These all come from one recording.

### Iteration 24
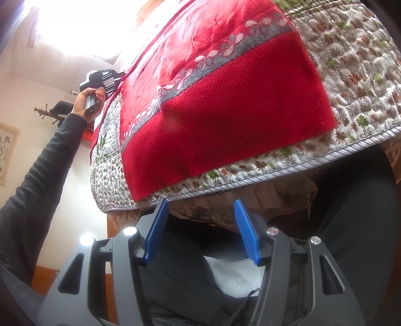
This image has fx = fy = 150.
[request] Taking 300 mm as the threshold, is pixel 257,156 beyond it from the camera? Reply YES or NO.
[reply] NO
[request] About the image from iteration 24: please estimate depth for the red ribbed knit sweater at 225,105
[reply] 157 mm

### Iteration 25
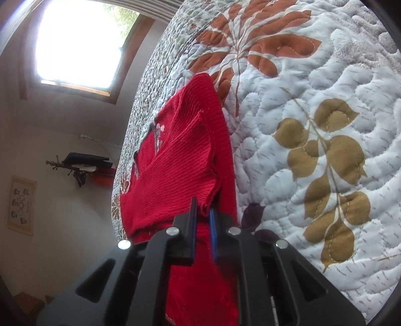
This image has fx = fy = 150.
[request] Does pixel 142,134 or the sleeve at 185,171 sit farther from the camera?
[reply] pixel 142,134
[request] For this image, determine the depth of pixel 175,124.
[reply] 170 mm
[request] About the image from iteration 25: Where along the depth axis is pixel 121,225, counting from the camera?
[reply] 525 mm
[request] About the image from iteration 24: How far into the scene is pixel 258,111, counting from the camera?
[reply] 145 mm
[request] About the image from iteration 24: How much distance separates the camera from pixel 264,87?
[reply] 133 mm
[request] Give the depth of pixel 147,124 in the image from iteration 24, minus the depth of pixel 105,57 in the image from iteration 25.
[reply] -1134 mm
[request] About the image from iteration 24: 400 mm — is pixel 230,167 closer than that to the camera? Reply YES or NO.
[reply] YES
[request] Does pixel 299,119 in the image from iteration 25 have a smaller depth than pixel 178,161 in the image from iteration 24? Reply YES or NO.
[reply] YES
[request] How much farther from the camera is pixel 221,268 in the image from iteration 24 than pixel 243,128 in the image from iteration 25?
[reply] 144 mm
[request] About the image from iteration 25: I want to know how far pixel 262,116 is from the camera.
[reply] 103 mm
